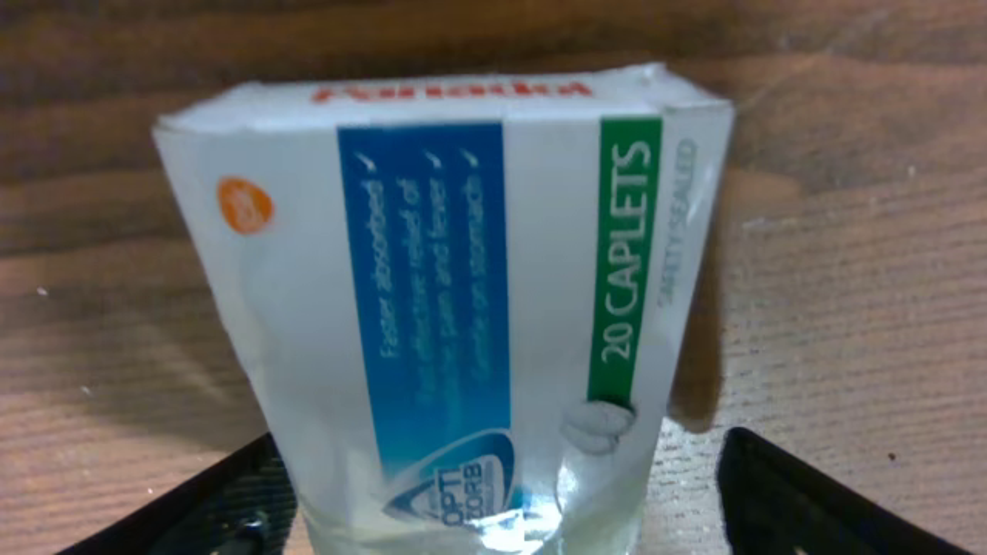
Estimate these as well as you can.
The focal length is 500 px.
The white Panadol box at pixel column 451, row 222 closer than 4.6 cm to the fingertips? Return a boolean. false
